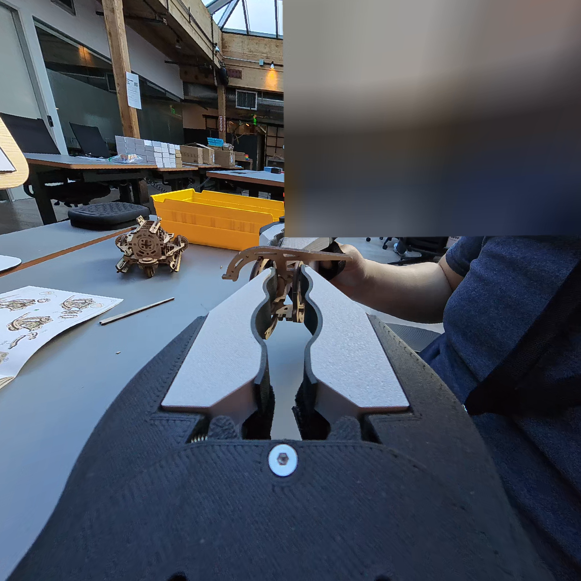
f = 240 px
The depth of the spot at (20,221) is 2813 millimeters.
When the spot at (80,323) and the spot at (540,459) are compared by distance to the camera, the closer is the spot at (540,459).
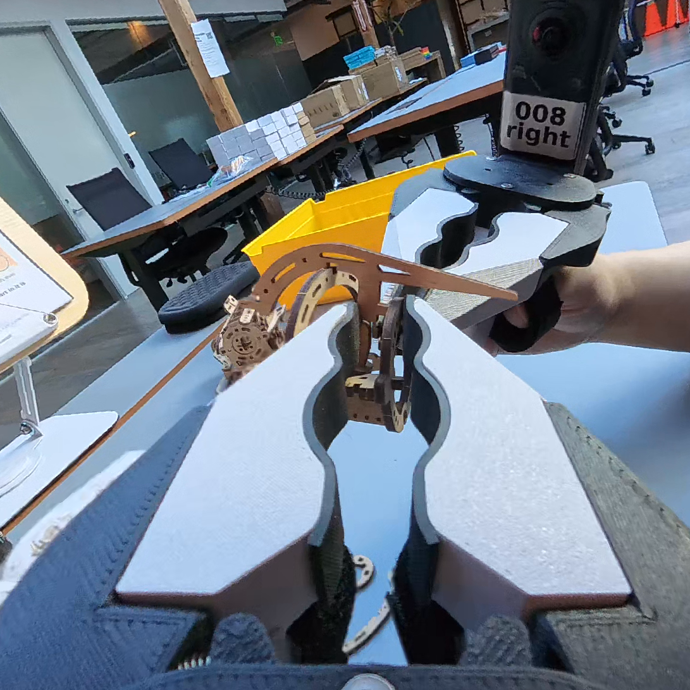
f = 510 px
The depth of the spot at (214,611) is 64 millimeters.
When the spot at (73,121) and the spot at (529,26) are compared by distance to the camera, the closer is the spot at (529,26).
